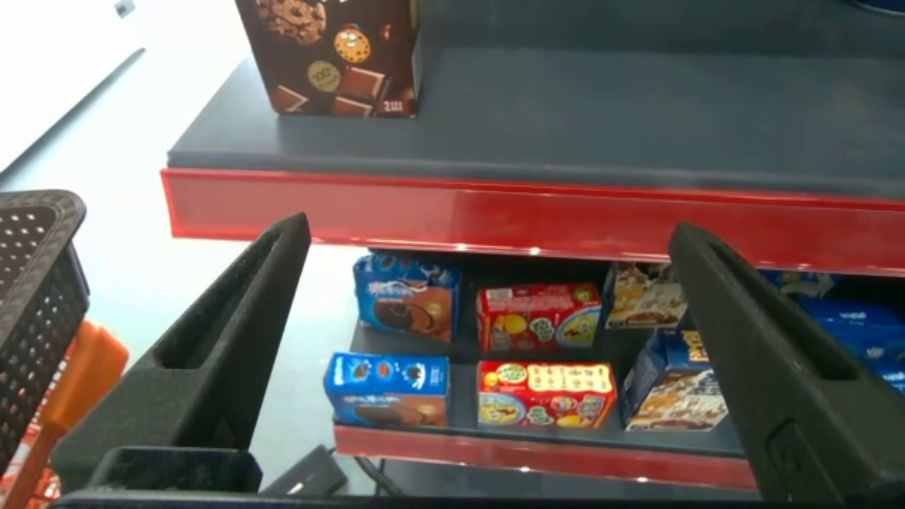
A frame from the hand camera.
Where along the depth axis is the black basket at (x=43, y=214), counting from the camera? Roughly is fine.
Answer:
12 in
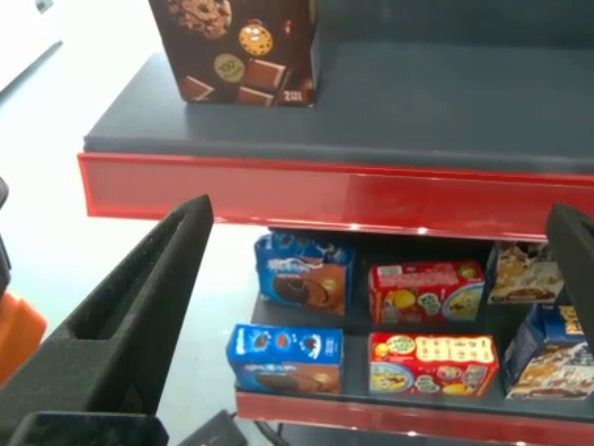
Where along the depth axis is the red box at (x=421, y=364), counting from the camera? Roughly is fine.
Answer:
19 in
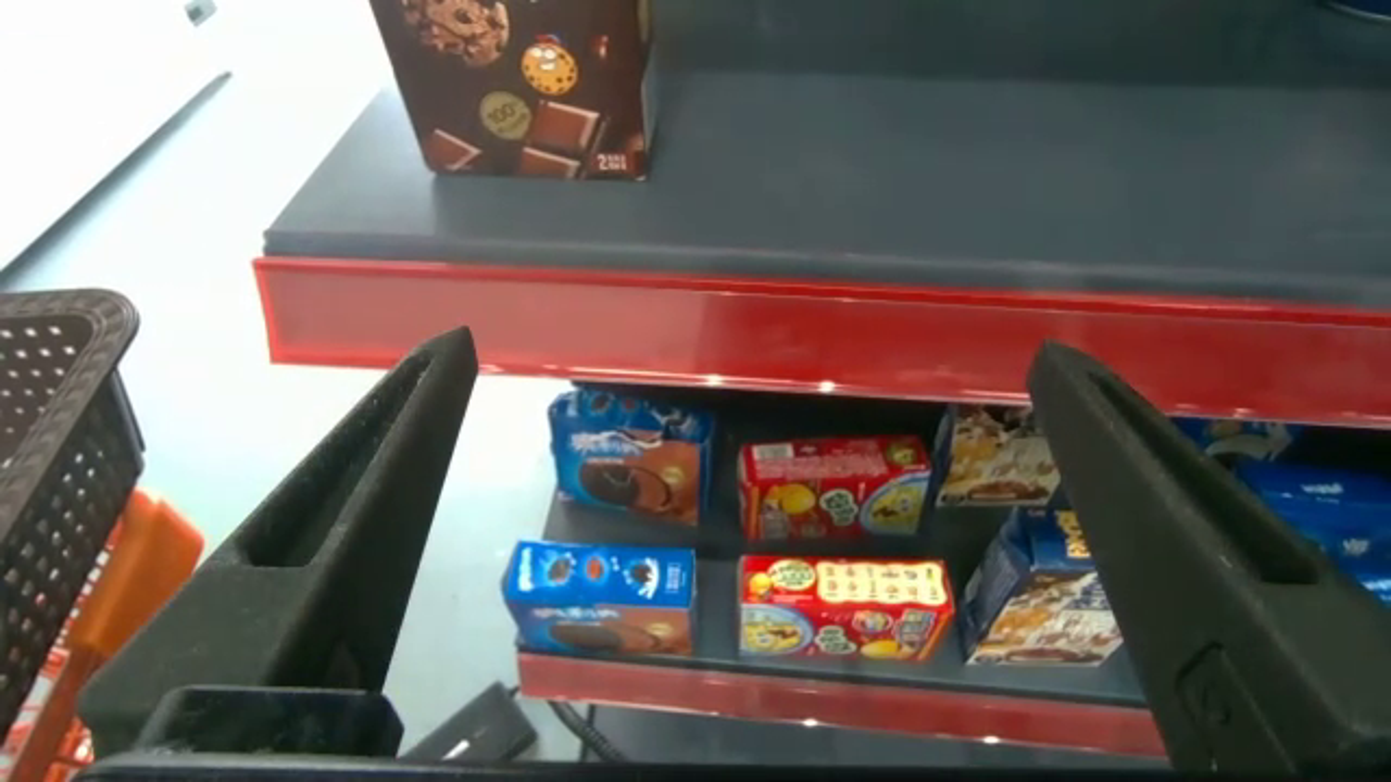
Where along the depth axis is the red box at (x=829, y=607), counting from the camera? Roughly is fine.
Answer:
19 in
